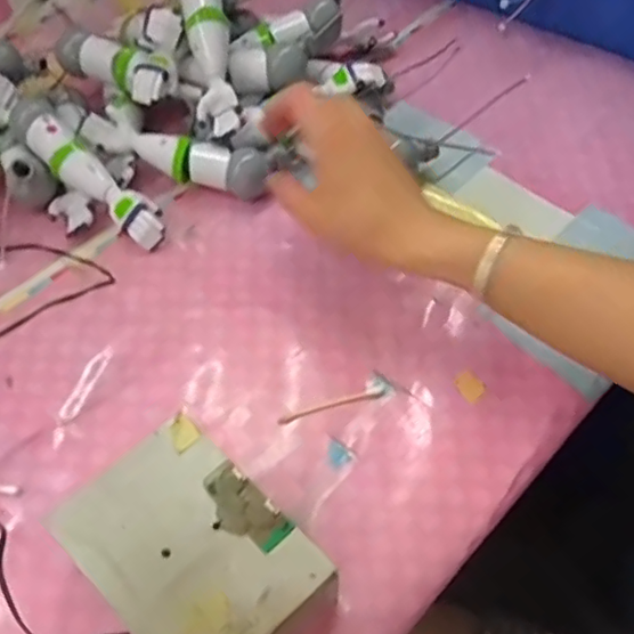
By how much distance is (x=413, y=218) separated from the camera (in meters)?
0.404

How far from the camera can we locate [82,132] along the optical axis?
54.0cm

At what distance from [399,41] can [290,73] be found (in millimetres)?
181

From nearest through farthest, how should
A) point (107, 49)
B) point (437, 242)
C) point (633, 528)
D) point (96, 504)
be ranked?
point (96, 504) < point (437, 242) < point (107, 49) < point (633, 528)

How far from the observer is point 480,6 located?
0.673m

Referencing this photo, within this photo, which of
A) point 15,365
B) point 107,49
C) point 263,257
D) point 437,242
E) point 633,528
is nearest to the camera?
point 437,242

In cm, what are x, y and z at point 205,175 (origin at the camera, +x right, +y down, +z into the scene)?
(-8.6, -10.6, 52.2)

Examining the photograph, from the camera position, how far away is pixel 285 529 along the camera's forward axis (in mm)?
318

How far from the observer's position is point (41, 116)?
1.669 ft

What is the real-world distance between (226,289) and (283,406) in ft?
0.354

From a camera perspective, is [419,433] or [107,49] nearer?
[419,433]

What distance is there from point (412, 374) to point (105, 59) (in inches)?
14.19

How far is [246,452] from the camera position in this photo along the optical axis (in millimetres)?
402

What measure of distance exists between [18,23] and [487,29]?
440 mm

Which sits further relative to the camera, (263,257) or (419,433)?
(263,257)

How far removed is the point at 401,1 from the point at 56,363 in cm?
48.7

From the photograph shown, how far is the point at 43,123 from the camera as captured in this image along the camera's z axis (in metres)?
0.509

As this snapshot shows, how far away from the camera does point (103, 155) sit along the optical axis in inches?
21.33

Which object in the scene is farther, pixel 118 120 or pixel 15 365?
pixel 118 120

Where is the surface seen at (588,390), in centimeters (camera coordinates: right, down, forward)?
(17.6, 4.9, 42.8)

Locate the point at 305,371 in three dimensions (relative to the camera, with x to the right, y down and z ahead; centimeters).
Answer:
(-0.8, 3.8, 44.0)

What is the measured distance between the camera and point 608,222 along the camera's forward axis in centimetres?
51.8

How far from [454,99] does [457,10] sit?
12.5 centimetres
